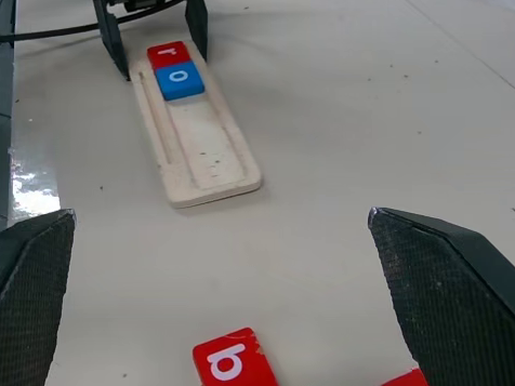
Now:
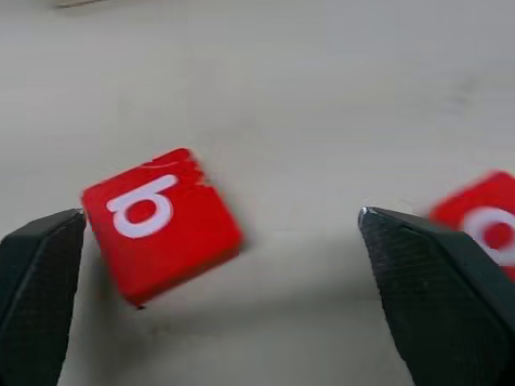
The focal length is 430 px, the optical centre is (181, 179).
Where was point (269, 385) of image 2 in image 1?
out of view
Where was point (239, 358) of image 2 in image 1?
out of view
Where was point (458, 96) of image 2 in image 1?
hidden
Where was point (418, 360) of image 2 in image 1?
on the gripper
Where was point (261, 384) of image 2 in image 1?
out of view
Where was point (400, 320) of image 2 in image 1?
on the gripper
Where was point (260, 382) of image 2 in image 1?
out of view
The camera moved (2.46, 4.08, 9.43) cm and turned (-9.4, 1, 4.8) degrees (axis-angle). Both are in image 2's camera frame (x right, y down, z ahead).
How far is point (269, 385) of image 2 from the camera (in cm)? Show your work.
In image 1: out of view, so can't triangulate
Depth: about 9.1 cm
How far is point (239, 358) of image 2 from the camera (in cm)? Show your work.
In image 1: out of view, so can't triangulate
Depth: about 9.5 cm
